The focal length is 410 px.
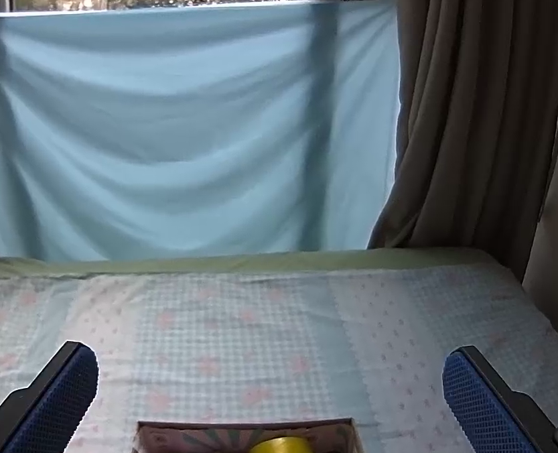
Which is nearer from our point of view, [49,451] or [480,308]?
[49,451]

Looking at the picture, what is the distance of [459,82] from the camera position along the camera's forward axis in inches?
32.95

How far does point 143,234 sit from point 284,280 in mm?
501

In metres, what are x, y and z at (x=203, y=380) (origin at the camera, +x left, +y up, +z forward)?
(0.135, -0.276, 0.697)

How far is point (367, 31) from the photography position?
988 mm

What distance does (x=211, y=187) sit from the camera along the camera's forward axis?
1.154 meters

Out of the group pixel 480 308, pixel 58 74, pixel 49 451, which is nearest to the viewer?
pixel 49 451

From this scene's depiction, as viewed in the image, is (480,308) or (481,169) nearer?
(480,308)

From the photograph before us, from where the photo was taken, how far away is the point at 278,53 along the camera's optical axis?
99.9 centimetres

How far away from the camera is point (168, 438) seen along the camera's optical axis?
1.723 ft

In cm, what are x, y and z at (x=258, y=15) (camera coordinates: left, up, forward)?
(5.0, 53.2, 94.8)

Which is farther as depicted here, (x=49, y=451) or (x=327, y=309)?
(x=327, y=309)

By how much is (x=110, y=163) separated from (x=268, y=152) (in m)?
0.444

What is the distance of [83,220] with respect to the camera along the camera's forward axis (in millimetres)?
1147

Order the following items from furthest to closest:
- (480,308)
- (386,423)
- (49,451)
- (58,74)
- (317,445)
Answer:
(58,74) → (480,308) → (386,423) → (317,445) → (49,451)

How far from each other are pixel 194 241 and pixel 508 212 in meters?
0.939

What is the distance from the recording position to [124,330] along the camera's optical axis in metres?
0.786

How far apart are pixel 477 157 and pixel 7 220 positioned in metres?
1.404

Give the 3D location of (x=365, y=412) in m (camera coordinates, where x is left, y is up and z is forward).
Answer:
(-0.149, -0.317, 0.644)

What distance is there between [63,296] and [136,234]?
37.4 centimetres

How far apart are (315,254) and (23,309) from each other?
0.727m

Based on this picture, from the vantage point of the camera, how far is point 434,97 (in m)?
0.861

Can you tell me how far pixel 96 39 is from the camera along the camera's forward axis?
0.913 m
